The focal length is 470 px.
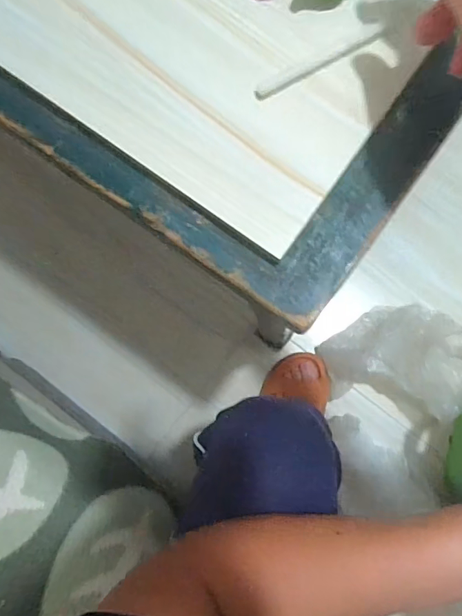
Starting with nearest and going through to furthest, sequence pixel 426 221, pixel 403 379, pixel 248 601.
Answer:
pixel 248 601
pixel 403 379
pixel 426 221

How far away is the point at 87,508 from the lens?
1.402 feet

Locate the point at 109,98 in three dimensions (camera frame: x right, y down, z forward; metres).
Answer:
(-0.070, -0.120, 0.286)

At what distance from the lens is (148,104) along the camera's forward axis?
0.932ft

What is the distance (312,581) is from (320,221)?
0.208 meters

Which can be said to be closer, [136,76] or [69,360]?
[136,76]

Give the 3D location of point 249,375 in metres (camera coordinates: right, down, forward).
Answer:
(0.033, 0.122, 0.822)

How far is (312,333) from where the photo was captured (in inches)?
33.67

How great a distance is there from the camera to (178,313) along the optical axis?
0.847 m

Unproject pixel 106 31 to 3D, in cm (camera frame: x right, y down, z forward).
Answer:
(-7.3, -16.0, 29.4)

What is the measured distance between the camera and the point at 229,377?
82.8 centimetres

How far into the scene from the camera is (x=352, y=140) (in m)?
0.271

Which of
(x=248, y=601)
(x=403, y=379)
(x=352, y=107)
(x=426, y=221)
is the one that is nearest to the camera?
(x=248, y=601)

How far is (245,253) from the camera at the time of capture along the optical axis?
0.279 m

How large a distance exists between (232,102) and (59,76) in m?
0.103

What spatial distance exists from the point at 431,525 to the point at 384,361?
1.565 feet

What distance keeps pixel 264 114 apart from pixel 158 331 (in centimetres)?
61.0

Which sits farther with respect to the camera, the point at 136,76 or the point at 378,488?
the point at 378,488

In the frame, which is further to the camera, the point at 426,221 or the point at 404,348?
the point at 426,221

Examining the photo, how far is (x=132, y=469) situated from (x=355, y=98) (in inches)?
15.41

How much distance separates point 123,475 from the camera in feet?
1.537

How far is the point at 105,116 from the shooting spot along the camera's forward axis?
0.283 meters

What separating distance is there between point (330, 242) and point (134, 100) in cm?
14.0
